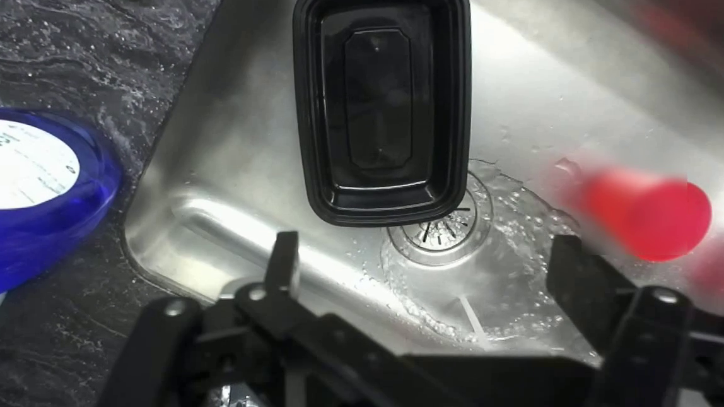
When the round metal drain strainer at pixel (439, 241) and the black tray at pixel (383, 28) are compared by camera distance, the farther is the round metal drain strainer.
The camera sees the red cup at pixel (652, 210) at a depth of four hundred five millimetres.
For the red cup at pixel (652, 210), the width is seventy-four millimetres.
